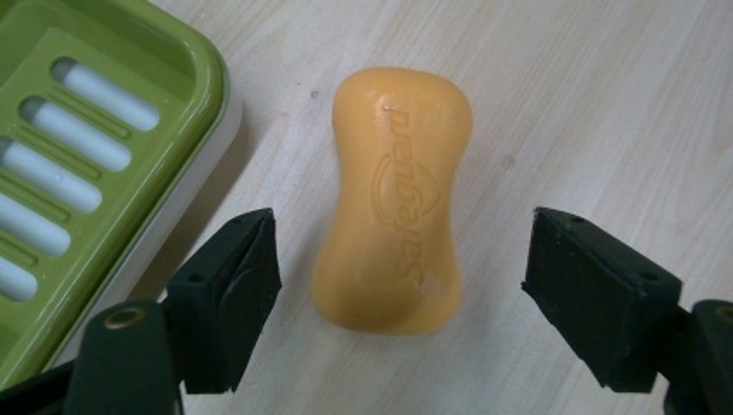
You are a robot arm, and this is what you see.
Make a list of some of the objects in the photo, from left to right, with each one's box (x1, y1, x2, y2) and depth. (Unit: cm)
green soap dish: [0, 0, 242, 389]; 13.6 cm
orange soap bar: [311, 67, 472, 334]; 11.7 cm

